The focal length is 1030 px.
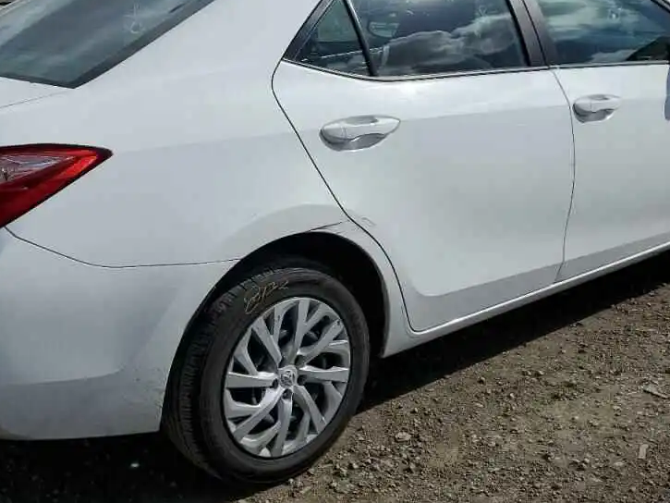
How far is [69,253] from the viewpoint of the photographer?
8.39 ft

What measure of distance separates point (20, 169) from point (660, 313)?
3026mm

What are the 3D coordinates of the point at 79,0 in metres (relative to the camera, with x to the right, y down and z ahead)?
(-0.86, -0.85, 3.43)

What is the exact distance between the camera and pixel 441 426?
3595 mm

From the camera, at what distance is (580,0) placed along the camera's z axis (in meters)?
4.01

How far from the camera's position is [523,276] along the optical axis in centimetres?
376

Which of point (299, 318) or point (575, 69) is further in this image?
point (575, 69)

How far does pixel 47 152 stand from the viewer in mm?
2552

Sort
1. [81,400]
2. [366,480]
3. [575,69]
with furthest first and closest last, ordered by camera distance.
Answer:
[575,69], [366,480], [81,400]

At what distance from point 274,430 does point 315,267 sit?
0.50m

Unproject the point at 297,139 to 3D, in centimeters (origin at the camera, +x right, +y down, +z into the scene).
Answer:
(-11, -32, 295)

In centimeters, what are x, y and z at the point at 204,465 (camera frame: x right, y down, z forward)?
(-38, 63, 301)

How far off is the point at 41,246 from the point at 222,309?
1.80ft

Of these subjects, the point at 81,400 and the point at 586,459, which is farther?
the point at 586,459

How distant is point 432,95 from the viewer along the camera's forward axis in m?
3.34

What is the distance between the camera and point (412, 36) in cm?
340

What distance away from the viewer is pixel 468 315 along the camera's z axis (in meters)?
3.62

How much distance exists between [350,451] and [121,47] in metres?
1.51

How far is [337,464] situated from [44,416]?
1.07 metres

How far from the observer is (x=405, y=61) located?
3.35 m

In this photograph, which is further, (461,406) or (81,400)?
(461,406)

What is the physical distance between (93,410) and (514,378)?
1.81 meters

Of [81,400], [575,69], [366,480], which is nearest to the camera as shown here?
[81,400]
